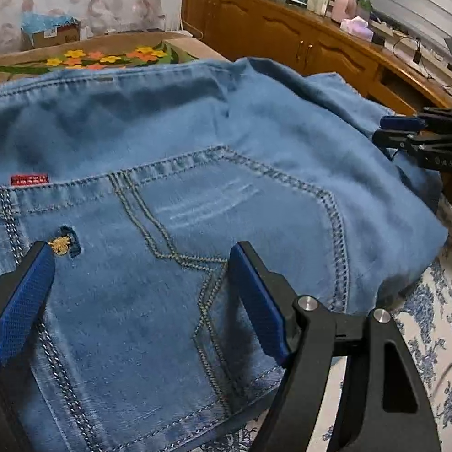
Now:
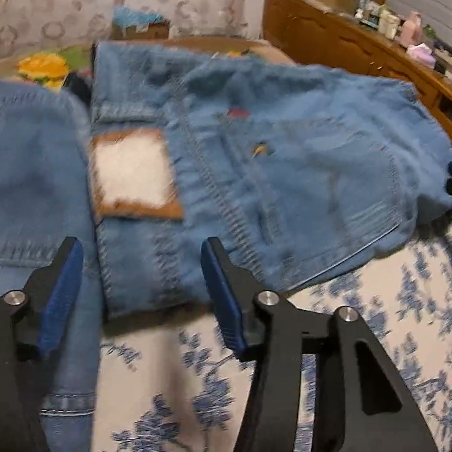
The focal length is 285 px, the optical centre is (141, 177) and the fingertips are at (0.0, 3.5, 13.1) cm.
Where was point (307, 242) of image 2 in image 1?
[139, 414]
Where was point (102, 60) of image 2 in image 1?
out of view
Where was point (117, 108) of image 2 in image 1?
out of view
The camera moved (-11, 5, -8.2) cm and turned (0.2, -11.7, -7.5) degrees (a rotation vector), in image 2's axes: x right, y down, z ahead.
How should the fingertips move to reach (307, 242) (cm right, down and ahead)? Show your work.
Same point in image 1: (139, 414)
Lens distortion: too large to triangulate
Depth ≈ 17.0 cm
Right of the camera ≈ 11.6 cm
Down from the camera ≈ 4.6 cm
Offset = (right, down, depth) - fingertips = (11.6, 4.6, 17.0) - (0.0, 3.5, 13.1) = (11.6, 1.1, 3.9) cm
Between the fingers? no
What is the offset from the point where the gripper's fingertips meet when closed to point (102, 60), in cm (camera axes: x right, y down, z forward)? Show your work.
Same point in image 1: out of view, so can't triangulate
Depth ≈ 20.2 cm
Right of the camera ≈ -2.9 cm
Down from the camera ≈ -8.8 cm
Offset = (right, down, depth) - fingertips = (-2.9, -8.8, 20.2) - (0.0, 3.5, 13.1) = (-2.9, -12.3, 7.1) cm
Between the fingers? no
